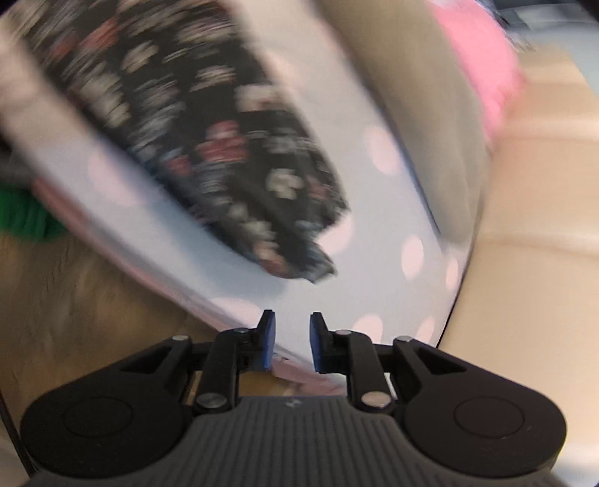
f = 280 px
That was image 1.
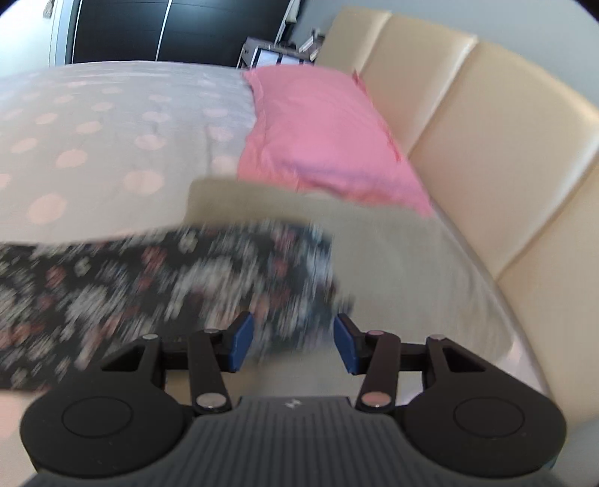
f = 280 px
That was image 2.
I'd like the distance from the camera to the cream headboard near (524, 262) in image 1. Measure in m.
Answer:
Somewhere near 0.479m.
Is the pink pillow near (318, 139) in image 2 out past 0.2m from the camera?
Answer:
yes
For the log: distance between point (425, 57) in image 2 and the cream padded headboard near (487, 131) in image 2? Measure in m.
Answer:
I get 0.348m.
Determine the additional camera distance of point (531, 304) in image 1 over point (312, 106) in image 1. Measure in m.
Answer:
Roughly 0.140m farther from the camera.
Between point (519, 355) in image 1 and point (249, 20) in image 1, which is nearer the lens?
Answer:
Point (249, 20) in image 1 is closer.
